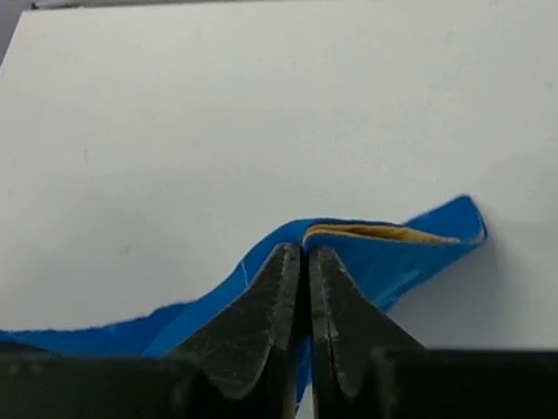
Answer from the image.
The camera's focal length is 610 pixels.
The depth of the surface at (503, 260) is 18.0 inches.
The distance from the camera to the surface at (530, 190) is 18.2 inches.
The surface at (442, 327) is at a depth of 18.2 inches.
The surface at (13, 85) is at a depth of 30.1 inches.
